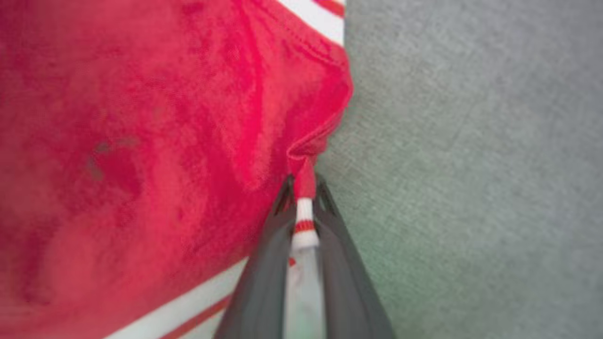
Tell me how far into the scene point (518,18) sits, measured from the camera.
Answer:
0.094 m
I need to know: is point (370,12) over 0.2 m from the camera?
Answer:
Nope
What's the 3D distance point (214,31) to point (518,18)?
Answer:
0.130 m
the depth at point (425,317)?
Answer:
0.108 m
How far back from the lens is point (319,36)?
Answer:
0.089 m
